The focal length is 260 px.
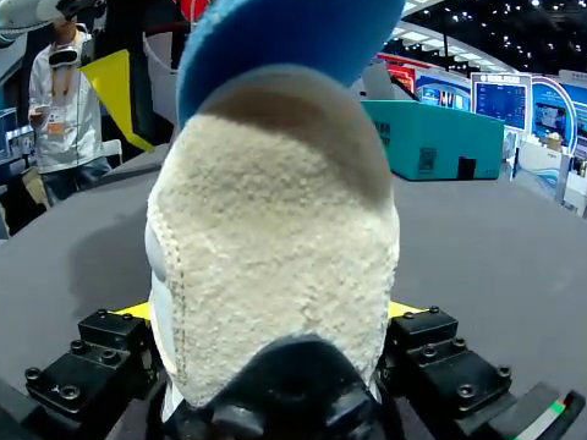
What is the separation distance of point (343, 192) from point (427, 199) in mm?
335

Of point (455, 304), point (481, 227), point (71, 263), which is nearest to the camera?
point (455, 304)

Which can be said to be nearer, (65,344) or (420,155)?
(65,344)

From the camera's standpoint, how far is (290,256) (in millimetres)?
58

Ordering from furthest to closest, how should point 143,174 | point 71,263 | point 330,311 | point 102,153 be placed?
1. point 102,153
2. point 143,174
3. point 71,263
4. point 330,311

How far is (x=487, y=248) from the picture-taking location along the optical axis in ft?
0.698

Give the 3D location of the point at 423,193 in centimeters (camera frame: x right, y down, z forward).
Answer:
(20.4, -3.8, 36.8)

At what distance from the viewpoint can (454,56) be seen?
4.758m

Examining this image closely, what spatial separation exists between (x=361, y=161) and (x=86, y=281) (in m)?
0.215

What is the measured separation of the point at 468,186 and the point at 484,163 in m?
0.105

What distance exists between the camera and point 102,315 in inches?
2.61

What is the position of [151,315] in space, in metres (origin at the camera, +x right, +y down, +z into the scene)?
(-0.049, 0.035, 0.077)

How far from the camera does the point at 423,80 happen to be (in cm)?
500.9

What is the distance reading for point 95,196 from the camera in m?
0.338

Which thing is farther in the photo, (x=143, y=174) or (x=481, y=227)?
(x=143, y=174)

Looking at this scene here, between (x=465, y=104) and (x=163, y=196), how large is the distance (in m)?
7.445

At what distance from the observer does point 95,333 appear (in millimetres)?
58

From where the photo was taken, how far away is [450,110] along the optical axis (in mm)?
381

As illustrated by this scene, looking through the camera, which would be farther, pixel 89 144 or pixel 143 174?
pixel 89 144

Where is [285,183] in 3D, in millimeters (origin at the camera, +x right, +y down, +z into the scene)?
(-2, -8, 58)

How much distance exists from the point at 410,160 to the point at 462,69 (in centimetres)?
725.8

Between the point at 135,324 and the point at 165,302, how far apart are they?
0.075 ft

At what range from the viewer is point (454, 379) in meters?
0.047
